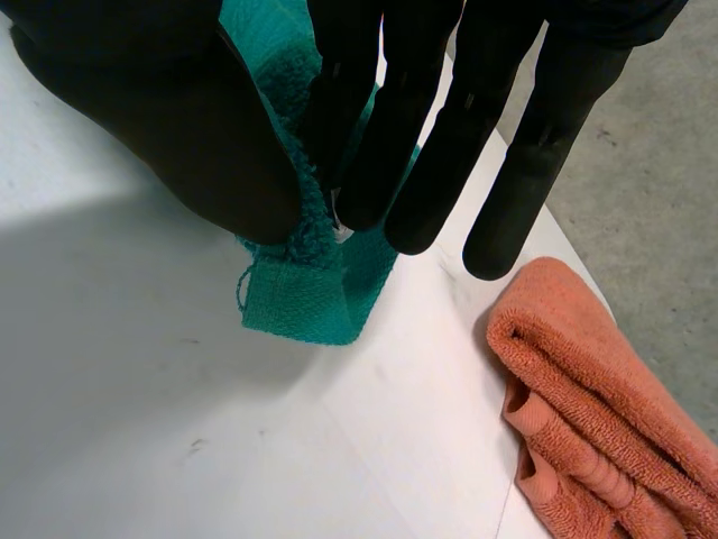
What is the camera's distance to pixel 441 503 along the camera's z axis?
201mm

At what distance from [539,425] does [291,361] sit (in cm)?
16.1

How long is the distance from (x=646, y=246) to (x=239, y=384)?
609 millimetres

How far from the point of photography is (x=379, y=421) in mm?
197

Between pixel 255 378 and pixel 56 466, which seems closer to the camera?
pixel 56 466

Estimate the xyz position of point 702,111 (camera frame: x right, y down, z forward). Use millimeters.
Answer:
(405, -179, 509)

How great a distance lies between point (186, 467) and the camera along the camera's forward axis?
5.26 inches

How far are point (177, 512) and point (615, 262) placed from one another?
2.099ft

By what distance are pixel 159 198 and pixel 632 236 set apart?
61.3cm

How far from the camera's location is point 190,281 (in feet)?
0.536

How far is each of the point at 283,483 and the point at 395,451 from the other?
0.061 m

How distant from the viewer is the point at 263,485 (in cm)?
14.8

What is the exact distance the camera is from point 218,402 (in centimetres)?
15.0

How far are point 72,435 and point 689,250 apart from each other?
2.220 feet

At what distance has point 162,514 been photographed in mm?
124

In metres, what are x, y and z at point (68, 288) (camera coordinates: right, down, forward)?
(-0.087, 0.007, 0.134)

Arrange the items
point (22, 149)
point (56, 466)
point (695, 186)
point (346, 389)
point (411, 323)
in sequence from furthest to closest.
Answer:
point (695, 186) → point (411, 323) → point (346, 389) → point (22, 149) → point (56, 466)

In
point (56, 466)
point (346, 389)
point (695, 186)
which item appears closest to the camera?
point (56, 466)

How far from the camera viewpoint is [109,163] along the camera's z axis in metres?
0.162

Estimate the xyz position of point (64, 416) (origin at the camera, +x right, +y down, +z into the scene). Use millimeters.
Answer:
(-79, 41, 119)

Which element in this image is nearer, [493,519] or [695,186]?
[493,519]

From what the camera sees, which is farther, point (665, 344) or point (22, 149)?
point (665, 344)

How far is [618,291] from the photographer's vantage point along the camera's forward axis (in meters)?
0.620
